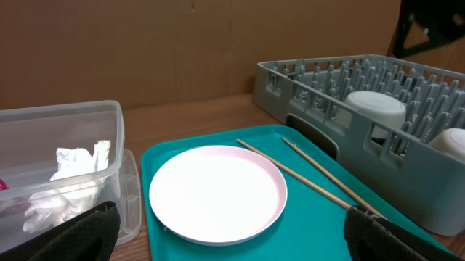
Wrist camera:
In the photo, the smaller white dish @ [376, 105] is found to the right of the gripper.
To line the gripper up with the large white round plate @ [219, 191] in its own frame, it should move 0.8 in left and 6.1 in down.
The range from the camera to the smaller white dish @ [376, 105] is 16.3 in.
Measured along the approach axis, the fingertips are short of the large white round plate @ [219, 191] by 7.7 in.
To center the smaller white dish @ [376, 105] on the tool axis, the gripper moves 10.0 in right and 2.7 in down.
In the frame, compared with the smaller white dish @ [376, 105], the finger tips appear lower.
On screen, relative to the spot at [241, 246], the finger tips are higher.
